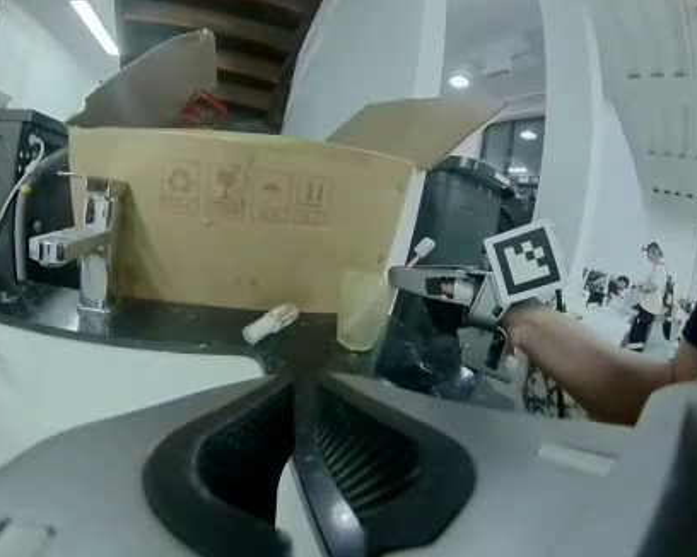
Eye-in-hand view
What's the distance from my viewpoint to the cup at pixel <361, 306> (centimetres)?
34.7 cm
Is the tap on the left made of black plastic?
No, the tap has a shiny silver metal finish.
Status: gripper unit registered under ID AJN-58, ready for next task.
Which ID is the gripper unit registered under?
AJN-58
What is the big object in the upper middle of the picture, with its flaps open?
It is a cardboard box.
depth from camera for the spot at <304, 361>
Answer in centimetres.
30.0 cm
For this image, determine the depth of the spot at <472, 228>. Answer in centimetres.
101.8 cm
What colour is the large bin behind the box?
The bin is black or very dark grey.
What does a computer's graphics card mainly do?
It processes and produces the images shown on the screen.
